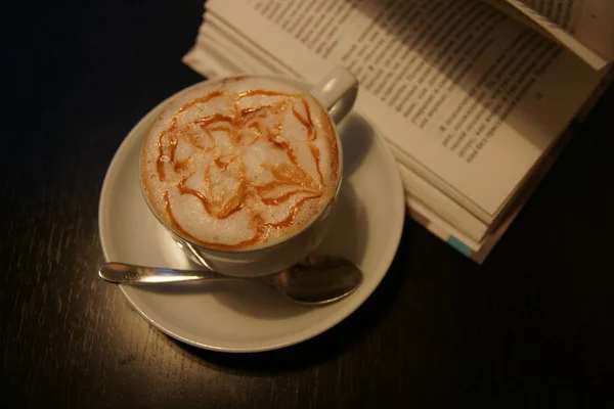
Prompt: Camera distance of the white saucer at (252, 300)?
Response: 0.380 m

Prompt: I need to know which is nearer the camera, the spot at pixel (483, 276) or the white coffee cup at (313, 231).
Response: The white coffee cup at (313, 231)

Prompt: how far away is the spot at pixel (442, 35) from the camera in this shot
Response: 0.443 m

